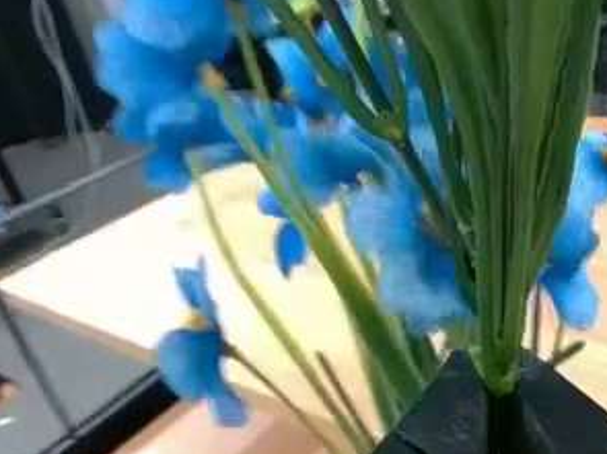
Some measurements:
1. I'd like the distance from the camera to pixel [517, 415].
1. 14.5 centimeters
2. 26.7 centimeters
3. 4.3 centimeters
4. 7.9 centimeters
4.
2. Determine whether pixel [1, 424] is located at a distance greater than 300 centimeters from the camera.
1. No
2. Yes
1.
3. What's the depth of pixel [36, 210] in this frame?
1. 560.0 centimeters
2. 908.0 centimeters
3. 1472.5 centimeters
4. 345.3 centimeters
4.
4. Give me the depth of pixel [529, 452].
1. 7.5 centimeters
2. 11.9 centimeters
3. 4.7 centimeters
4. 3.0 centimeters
1.
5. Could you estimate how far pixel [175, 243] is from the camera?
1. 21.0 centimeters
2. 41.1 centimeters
2.
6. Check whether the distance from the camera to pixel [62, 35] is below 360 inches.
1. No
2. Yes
2.
